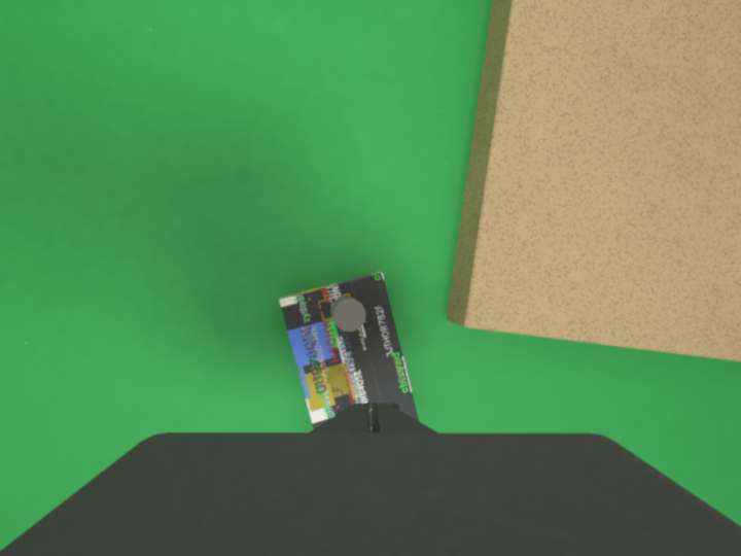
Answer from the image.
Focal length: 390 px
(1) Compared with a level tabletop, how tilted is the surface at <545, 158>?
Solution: About 0°.
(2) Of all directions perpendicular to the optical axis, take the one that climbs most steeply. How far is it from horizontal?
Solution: About 10°.
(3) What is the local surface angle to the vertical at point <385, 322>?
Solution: About 90°.
